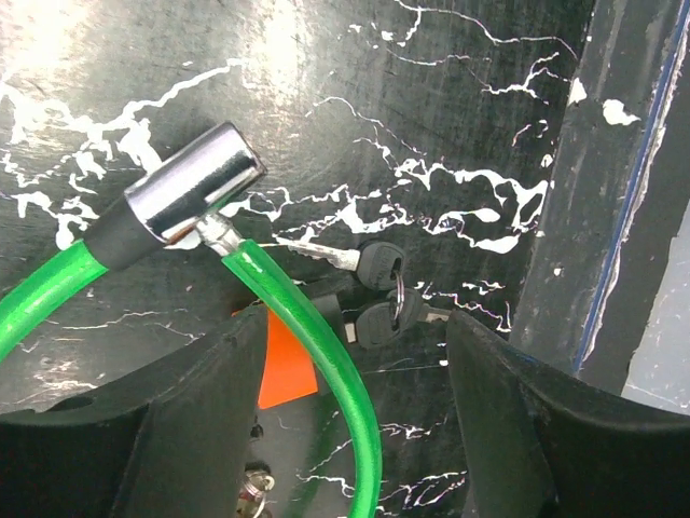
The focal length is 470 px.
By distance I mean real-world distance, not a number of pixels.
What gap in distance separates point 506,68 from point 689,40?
125mm

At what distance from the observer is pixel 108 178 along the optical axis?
6.30 inches

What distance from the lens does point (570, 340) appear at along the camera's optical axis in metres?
0.284

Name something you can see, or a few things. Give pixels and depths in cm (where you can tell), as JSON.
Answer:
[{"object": "polished chrome metal barrel", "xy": [182, 194], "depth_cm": 14.4}, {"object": "keys", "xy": [378, 267], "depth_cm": 20.9}, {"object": "cable", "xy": [299, 313]}, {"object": "tabletop", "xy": [431, 97], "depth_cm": 19.7}]

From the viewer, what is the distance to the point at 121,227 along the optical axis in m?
0.144

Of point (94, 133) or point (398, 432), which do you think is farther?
point (398, 432)

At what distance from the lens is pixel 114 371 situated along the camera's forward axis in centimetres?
18.1

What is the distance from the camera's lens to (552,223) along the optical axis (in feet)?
0.817

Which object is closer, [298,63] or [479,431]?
[479,431]

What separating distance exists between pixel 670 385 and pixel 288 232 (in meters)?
0.336

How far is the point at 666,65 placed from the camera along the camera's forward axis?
0.244 meters

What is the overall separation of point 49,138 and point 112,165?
19mm

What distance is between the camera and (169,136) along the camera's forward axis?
163 millimetres

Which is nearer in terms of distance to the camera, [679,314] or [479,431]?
[479,431]

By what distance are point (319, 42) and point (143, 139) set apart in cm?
7.2

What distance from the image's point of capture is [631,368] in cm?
31.9

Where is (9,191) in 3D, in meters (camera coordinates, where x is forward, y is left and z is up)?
(0.150, 0.106, 0.021)

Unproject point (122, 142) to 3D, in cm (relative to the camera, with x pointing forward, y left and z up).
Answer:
(15.8, 7.4, 3.9)
